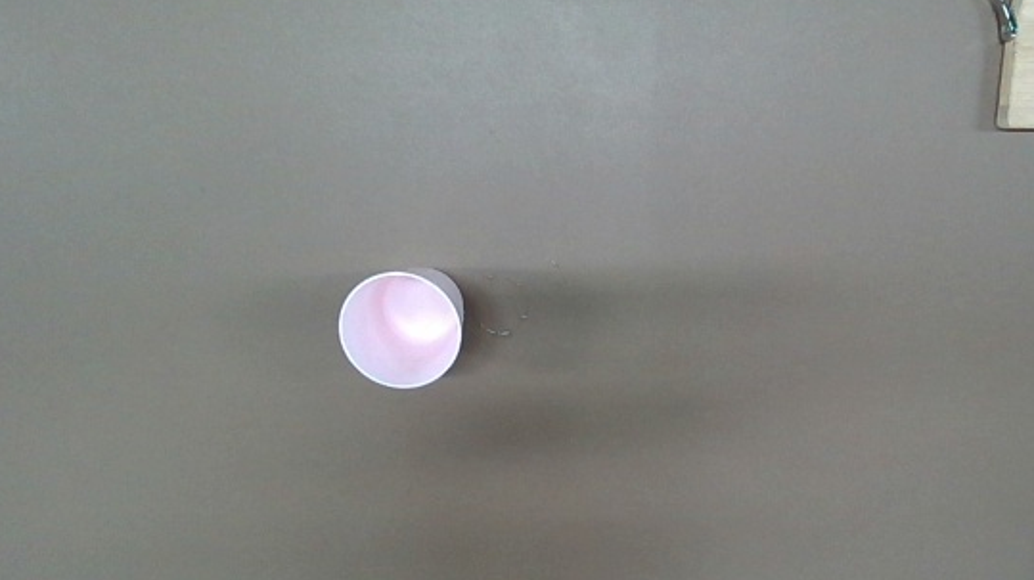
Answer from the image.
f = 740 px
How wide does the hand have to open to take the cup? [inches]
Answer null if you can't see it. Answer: 3.4 in or so.
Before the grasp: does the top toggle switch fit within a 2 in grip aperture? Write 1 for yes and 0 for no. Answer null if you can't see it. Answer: null
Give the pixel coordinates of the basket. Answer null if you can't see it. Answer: null
